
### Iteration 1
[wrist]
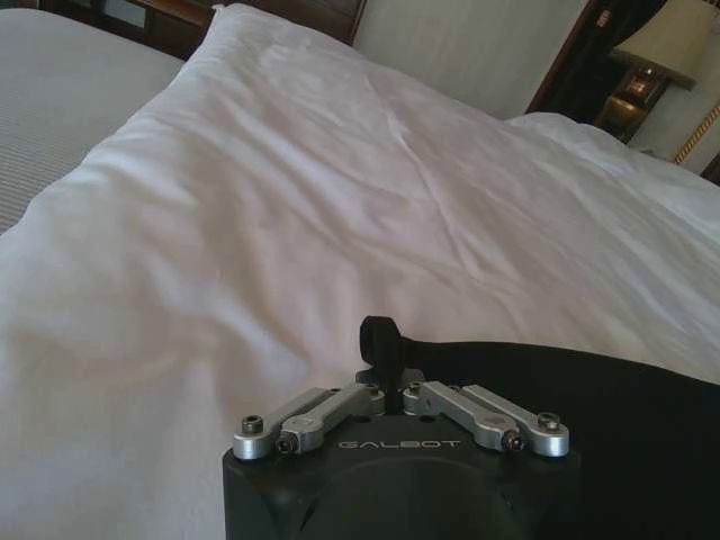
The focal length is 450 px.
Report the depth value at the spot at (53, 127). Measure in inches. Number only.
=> 26.0
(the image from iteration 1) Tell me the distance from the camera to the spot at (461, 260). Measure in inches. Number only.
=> 14.5
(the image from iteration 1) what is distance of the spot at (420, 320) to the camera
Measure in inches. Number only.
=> 10.7

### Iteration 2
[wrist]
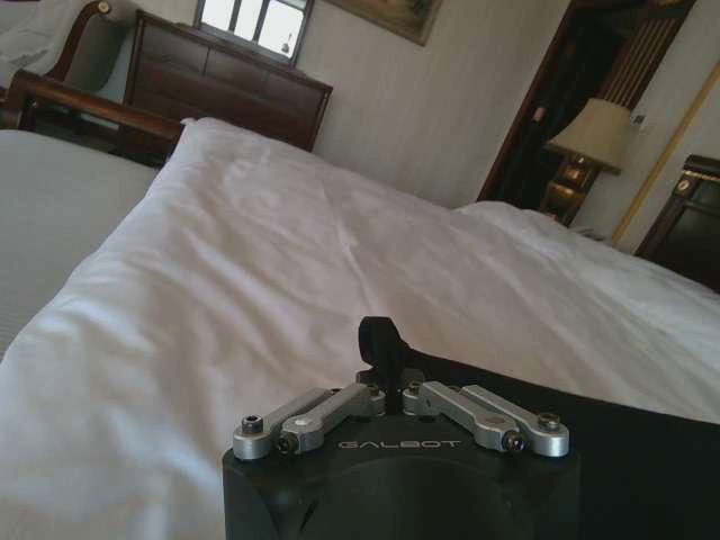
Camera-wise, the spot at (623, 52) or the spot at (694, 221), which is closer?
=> spot at (694, 221)

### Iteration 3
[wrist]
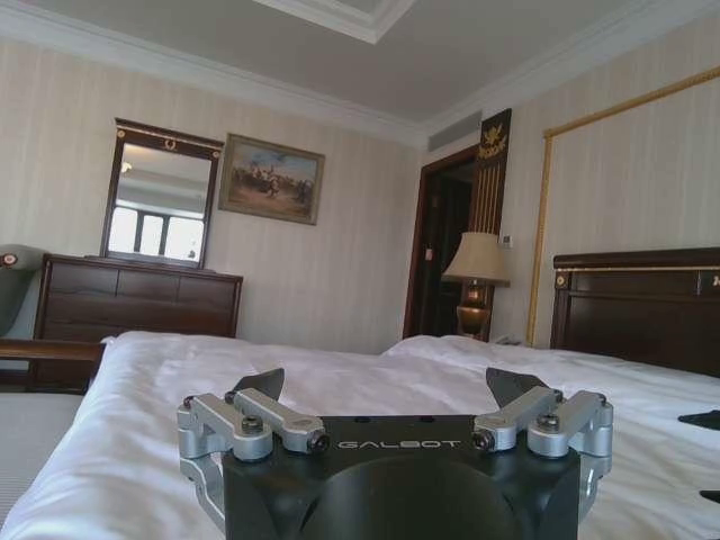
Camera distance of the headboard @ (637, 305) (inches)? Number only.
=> 81.6
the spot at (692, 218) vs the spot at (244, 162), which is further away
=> spot at (244, 162)
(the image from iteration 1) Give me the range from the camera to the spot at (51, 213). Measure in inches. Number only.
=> 9.3
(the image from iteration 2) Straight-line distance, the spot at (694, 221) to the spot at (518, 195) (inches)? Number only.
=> 68.8
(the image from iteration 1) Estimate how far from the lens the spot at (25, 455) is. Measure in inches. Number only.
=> 5.2
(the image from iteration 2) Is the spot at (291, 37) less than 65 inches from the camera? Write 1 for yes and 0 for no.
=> 0
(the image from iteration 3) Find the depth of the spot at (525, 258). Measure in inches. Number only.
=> 110.0
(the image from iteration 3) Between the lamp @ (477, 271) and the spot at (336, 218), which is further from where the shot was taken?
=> spot at (336, 218)
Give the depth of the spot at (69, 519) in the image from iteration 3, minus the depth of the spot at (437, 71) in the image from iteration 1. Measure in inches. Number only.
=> -115.2
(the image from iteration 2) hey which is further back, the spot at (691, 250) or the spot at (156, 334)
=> spot at (691, 250)
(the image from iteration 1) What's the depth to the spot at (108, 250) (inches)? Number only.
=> 8.5
